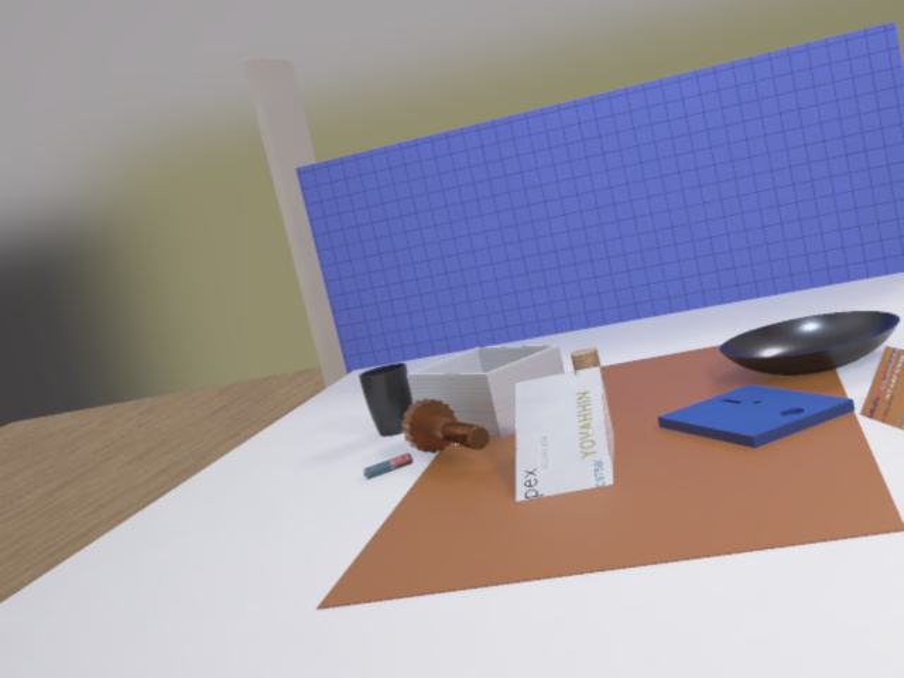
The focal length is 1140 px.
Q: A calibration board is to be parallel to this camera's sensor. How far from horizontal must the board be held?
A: 81°
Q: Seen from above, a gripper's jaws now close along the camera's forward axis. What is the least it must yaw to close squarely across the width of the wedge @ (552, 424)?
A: 82°
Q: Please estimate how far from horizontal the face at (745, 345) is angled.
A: 45°
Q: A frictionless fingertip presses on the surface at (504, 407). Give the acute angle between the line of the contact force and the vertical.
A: 90°
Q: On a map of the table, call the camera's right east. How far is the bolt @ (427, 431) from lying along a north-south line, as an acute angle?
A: 25°
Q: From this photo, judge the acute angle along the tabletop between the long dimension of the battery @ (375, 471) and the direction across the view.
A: 27°
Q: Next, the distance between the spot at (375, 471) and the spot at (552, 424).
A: 7 inches
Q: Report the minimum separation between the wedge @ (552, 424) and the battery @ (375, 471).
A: 4 inches
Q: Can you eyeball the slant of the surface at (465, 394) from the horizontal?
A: 90°
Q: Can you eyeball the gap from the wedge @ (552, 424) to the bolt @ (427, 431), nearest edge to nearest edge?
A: 1 inch
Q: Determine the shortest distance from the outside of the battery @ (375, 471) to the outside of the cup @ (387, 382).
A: 5 inches
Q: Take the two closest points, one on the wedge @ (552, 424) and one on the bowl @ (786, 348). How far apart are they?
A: 5 inches
